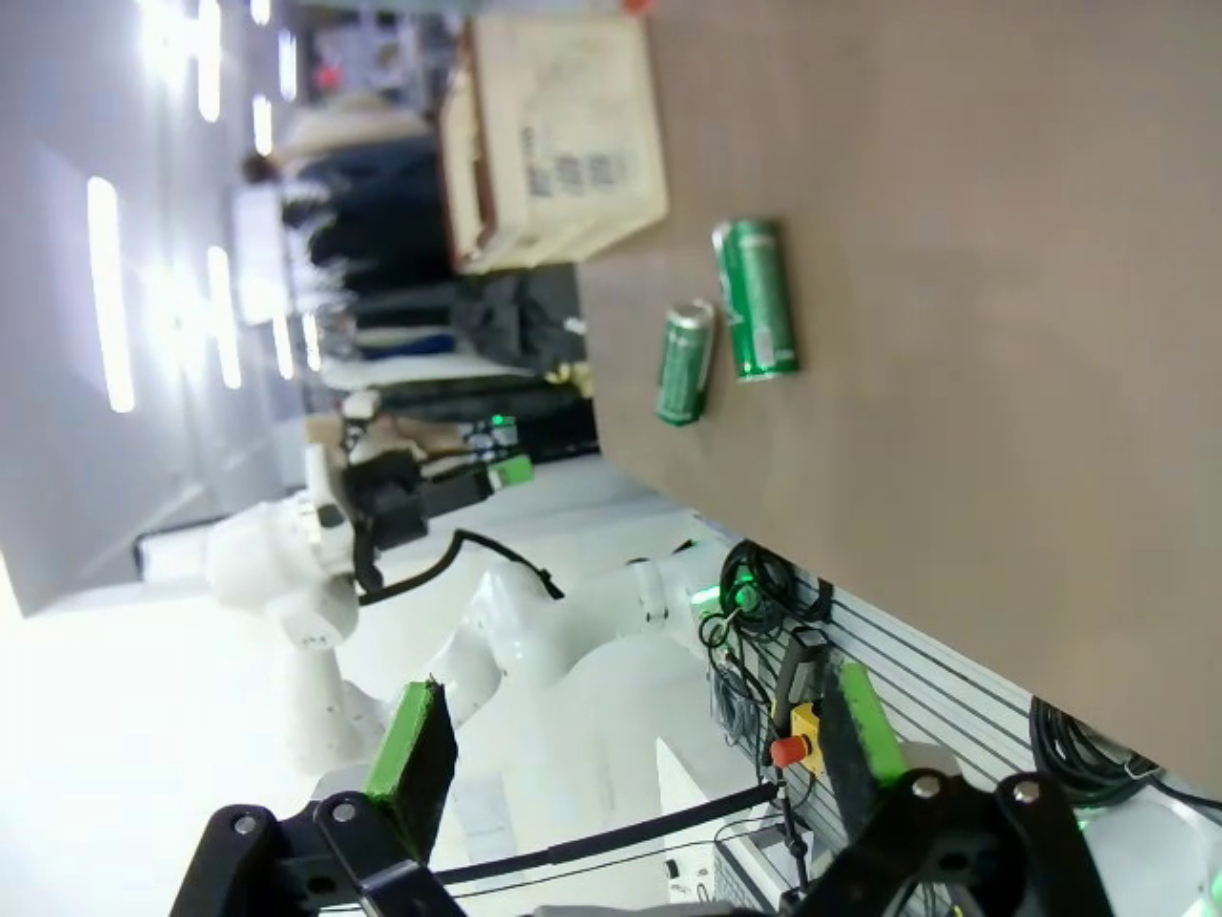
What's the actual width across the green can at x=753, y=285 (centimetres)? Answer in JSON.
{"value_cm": 5.1}
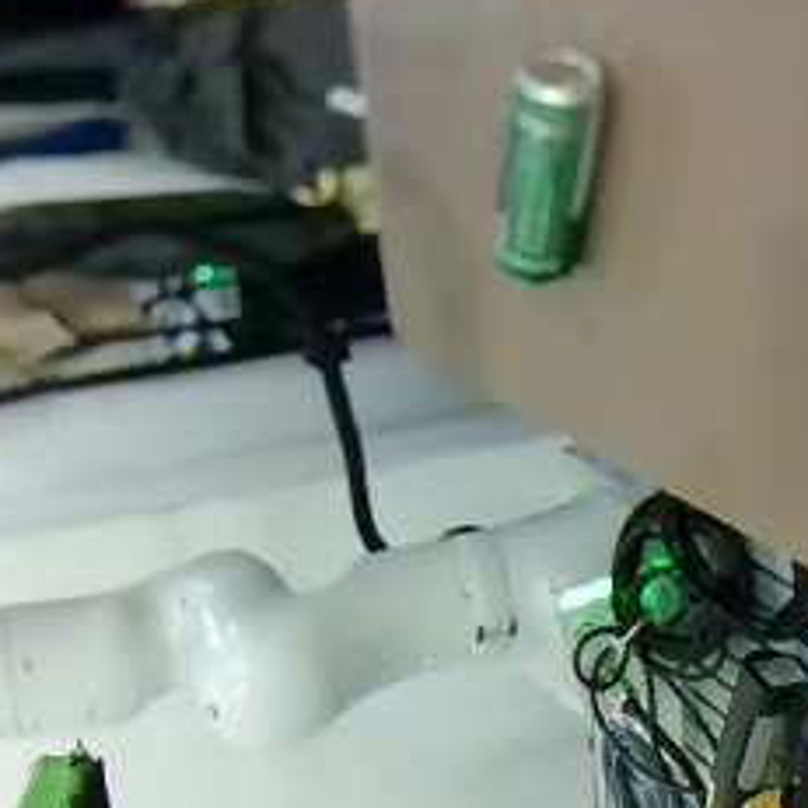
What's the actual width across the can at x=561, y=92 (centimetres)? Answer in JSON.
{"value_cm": 5.1}
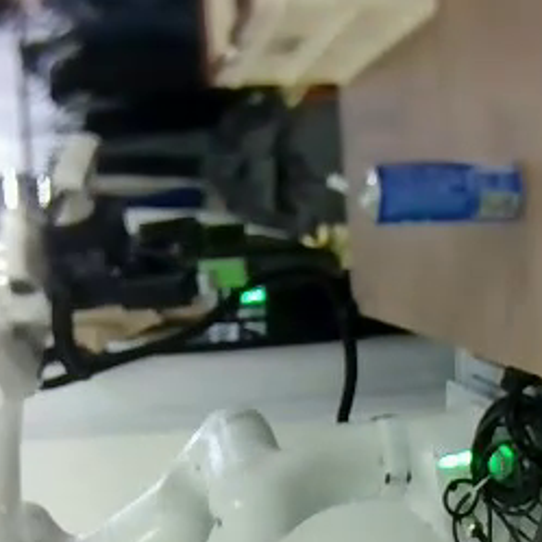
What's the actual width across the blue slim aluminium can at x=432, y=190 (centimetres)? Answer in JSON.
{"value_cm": 5.0}
